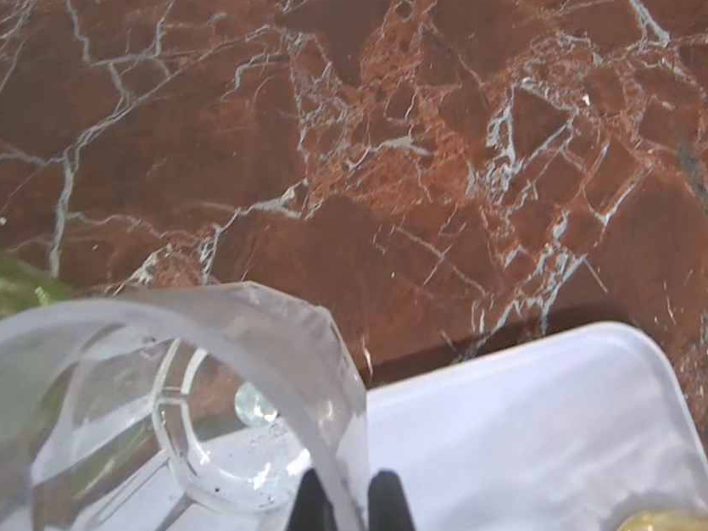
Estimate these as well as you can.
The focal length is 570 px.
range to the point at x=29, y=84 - 367 mm
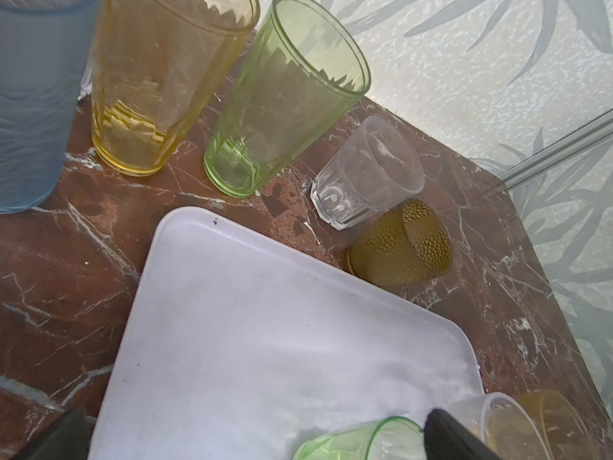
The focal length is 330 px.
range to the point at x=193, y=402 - 206 mm
